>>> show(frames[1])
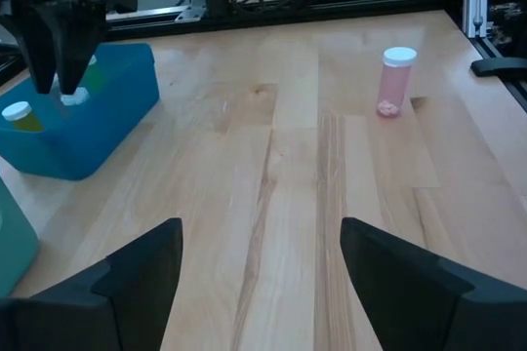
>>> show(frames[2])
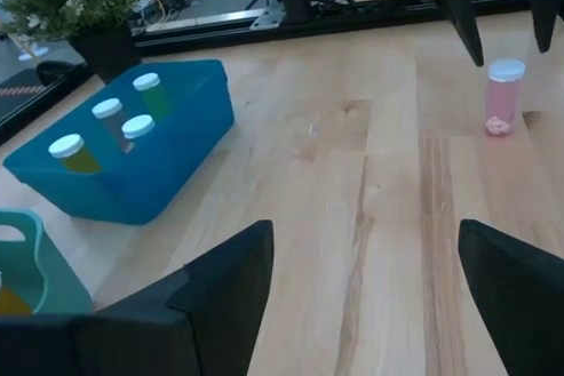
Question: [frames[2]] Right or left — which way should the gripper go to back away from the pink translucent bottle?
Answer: left

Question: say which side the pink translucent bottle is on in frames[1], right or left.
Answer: right

